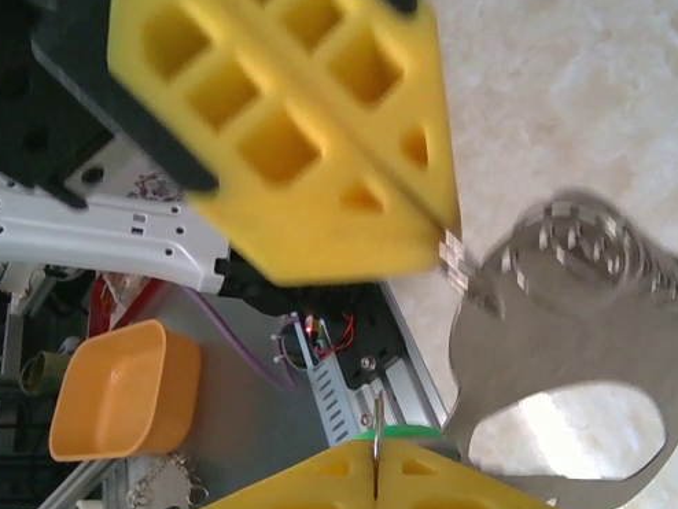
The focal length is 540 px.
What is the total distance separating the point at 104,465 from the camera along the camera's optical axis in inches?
31.99

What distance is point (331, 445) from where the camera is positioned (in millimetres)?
500

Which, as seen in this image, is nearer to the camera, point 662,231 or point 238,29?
point 238,29

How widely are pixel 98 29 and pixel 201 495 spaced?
0.623m

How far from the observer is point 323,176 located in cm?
8.4

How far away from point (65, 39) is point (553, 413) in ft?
1.178

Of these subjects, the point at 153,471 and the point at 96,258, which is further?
the point at 153,471

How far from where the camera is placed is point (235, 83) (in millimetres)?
88

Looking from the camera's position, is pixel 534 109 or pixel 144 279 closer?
pixel 534 109

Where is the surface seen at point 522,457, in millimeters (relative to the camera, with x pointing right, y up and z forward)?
(128, -142, 365)

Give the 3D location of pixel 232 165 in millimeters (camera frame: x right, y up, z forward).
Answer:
(-16, 14, 84)

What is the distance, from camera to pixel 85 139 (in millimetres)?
127

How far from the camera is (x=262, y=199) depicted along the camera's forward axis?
84mm

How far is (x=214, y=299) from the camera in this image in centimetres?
72.5

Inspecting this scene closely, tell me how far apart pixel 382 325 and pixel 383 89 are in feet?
1.316

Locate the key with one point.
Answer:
(376, 413)

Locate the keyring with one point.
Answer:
(540,342)

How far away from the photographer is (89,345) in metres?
0.784
